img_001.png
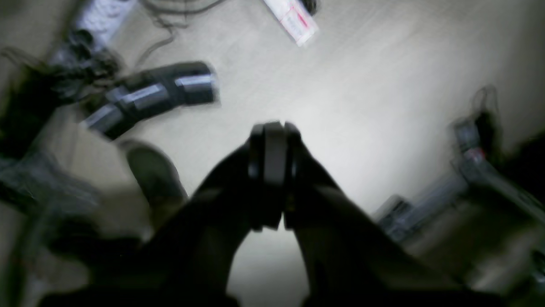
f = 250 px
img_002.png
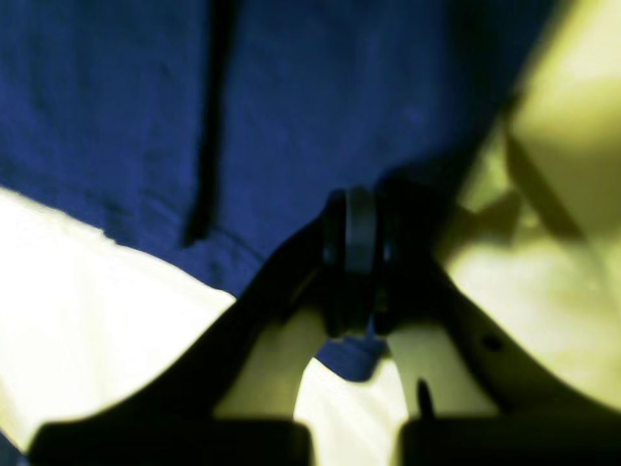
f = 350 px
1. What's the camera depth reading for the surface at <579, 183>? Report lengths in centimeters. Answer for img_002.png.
9.8 cm
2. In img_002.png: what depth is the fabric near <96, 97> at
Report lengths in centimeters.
20.8 cm
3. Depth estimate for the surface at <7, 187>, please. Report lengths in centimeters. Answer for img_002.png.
30.2 cm
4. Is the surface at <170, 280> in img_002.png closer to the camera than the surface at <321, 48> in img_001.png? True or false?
true
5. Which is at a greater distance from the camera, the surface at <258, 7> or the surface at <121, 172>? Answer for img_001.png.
the surface at <121, 172>
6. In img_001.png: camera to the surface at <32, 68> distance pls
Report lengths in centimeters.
54.6 cm
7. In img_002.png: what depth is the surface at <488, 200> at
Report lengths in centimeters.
11.6 cm
